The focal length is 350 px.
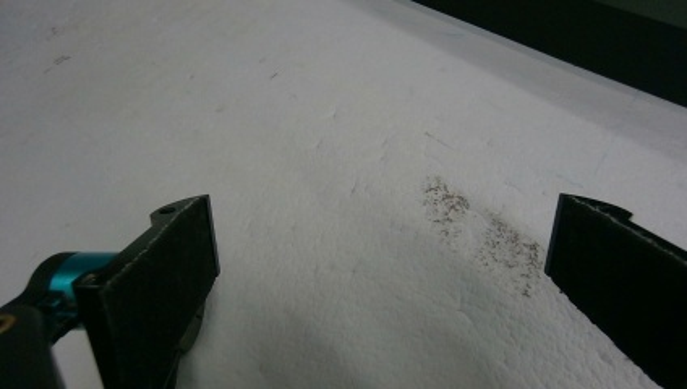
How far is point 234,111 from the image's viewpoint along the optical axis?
170 millimetres

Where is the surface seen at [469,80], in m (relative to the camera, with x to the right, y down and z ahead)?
(0.061, -0.055, 0.170)

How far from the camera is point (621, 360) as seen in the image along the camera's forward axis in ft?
0.347

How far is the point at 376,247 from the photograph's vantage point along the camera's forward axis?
0.130 meters

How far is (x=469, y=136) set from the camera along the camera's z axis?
15.3cm

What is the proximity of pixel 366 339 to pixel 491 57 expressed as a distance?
14.9cm

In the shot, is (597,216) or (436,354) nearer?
(597,216)

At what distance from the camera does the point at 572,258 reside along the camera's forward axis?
0.084 meters

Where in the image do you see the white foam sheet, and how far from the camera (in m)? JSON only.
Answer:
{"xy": [324, 162], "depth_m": 0.151}

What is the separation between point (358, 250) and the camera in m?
0.130

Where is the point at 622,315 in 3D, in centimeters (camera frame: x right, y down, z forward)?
(5.7, 2.5, 7.2)

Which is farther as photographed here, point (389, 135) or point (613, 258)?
point (389, 135)

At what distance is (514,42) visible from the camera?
0.182m

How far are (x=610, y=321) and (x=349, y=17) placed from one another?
190 millimetres

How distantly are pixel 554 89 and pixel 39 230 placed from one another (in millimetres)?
234

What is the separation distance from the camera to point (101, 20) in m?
0.218

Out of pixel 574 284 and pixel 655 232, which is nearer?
pixel 574 284

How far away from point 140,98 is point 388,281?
6.06 inches
